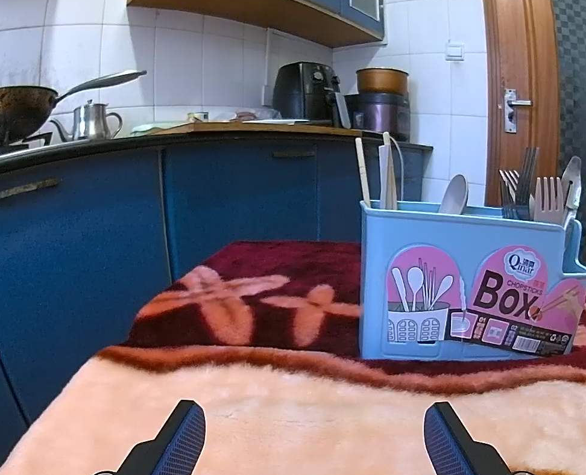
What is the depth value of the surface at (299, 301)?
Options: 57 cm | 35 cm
35 cm
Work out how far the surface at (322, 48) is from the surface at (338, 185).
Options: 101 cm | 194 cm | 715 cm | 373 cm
101 cm
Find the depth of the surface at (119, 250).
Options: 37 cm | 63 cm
63 cm
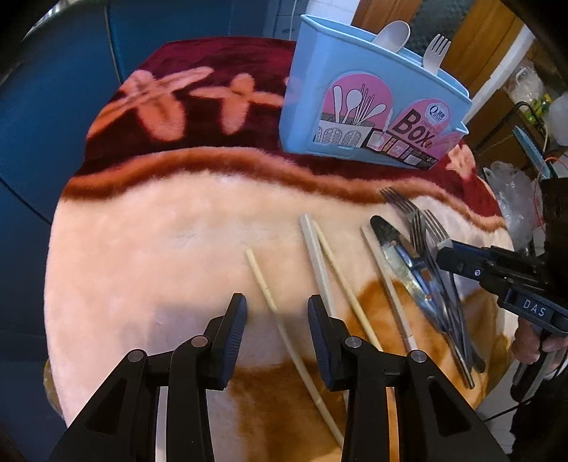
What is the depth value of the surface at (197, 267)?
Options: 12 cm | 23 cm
12 cm
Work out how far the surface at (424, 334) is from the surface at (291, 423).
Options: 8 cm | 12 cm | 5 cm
12 cm
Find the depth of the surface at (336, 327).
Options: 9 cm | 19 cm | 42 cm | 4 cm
9 cm
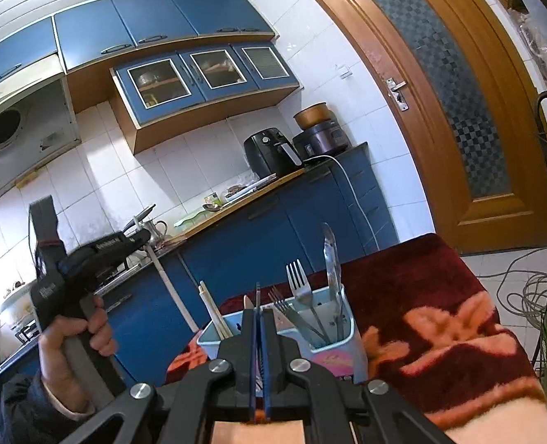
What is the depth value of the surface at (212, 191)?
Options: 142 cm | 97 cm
142 cm
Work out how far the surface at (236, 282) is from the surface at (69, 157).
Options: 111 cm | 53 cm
111 cm
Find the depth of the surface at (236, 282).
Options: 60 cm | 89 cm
89 cm
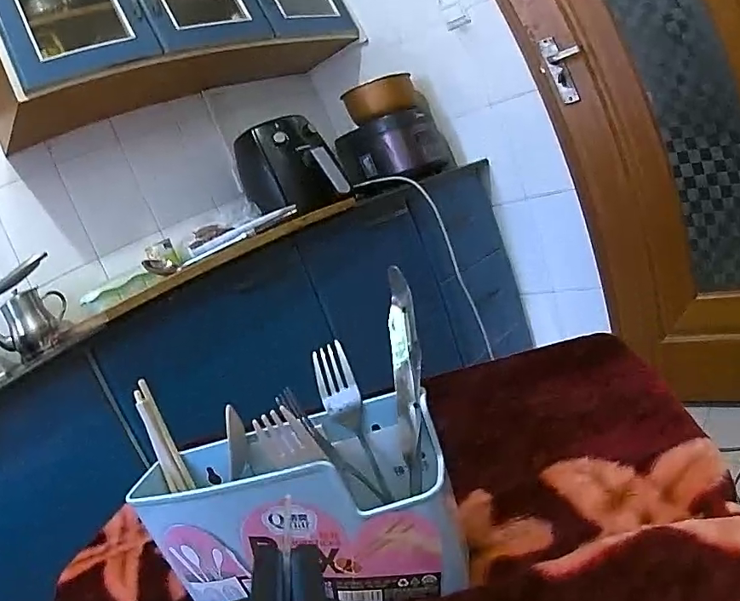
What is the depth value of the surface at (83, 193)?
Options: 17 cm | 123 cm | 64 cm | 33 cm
123 cm
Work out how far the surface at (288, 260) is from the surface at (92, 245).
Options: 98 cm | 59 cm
59 cm
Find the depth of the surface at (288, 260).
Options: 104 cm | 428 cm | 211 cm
104 cm
